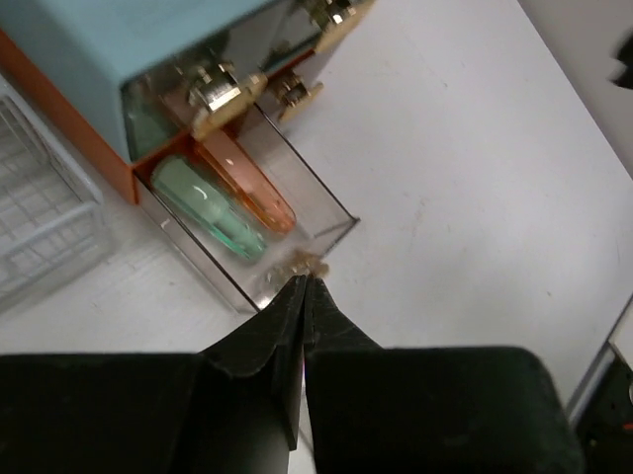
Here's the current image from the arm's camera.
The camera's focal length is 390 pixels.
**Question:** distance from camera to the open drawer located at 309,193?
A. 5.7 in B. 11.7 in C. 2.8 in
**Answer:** B. 11.7 in

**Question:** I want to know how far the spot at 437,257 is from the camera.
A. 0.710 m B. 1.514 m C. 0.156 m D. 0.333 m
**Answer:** D. 0.333 m

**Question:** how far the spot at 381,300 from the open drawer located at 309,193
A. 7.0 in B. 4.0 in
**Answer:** B. 4.0 in

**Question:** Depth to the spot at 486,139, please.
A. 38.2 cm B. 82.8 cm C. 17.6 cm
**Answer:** A. 38.2 cm

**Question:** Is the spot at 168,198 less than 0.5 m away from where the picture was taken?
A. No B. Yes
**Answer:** B. Yes

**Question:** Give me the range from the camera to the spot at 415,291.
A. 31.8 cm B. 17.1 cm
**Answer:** A. 31.8 cm

